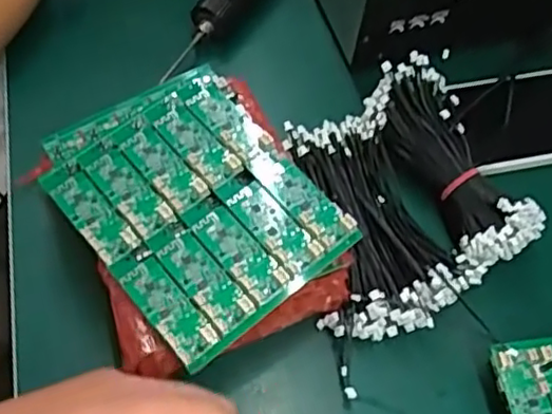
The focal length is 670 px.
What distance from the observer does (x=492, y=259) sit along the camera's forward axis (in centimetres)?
41.7

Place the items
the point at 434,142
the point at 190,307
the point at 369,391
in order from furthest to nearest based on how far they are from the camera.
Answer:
the point at 434,142 → the point at 369,391 → the point at 190,307

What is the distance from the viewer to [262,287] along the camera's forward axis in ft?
1.16

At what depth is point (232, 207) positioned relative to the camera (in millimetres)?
378

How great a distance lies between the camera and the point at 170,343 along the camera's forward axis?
0.34 meters

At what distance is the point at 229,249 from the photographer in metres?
0.36

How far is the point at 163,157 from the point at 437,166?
0.574 feet

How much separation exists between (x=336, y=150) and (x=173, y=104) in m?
0.11

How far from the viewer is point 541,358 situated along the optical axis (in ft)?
1.23

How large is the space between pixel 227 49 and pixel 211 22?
28 mm

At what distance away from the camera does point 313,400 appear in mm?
385

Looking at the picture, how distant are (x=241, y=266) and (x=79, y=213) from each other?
0.10 metres

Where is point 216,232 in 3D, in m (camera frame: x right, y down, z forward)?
(-0.033, 0.014, 0.368)

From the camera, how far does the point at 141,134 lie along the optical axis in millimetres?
397

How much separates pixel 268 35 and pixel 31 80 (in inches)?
7.49

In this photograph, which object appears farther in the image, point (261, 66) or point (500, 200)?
point (261, 66)

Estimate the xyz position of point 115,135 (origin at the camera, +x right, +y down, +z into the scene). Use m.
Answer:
(-0.097, -0.043, 0.402)

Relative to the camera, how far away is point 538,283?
439 millimetres

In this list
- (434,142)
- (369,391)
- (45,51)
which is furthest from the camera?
(45,51)

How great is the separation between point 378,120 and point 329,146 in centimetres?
4.4

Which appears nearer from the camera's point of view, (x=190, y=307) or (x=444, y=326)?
(x=190, y=307)

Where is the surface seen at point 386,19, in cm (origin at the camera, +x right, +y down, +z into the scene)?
(7.8, -13.3, 47.7)
